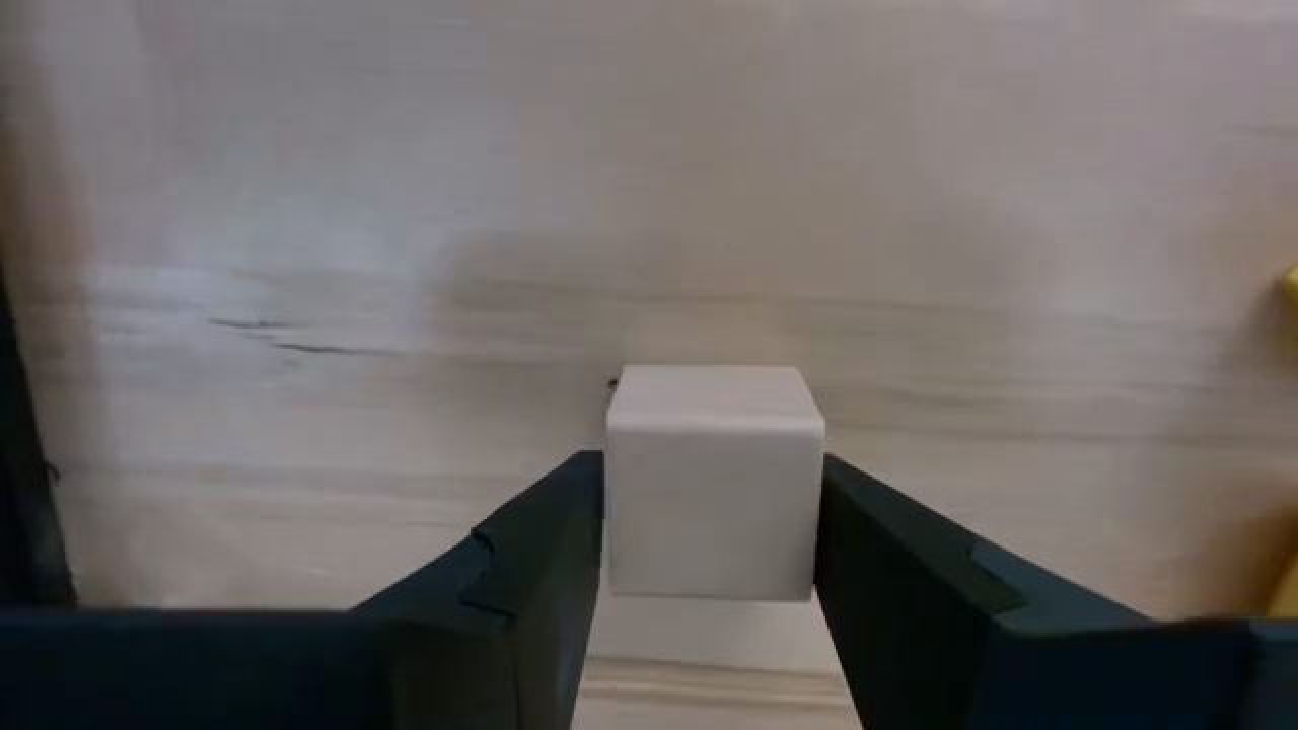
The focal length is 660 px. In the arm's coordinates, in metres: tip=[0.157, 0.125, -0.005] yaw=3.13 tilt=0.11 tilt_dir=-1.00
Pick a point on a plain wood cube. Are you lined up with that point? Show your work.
Plain wood cube: pixel (714, 467)
Going straight down, the gripper lands at: (713, 485)
Offset right in the image ≈ 0.000 m
Offset up in the image ≈ 0.009 m
Image right, in the arm's axes = (cos(yaw), sin(yaw)) = (cos(3.13), sin(3.13)) = (-1.000, 0.012)
Image up, in the arm's axes = (-sin(yaw), cos(yaw)) = (-0.012, -1.000)
Move = offset right × image right + offset up × image up = 0.000 × (-1.000, 0.012) + 0.009 × (-0.012, -1.000) = (0.000, -0.009) m
New position = tip + move = (0.157, 0.125) + (0.000, -0.009) = (0.157, 0.116) m
Length of the move = √(0.000² + (-0.009)²) = 0.009 m
Lined up (within 0.02 m)? 0.009 < 0.02, so yes
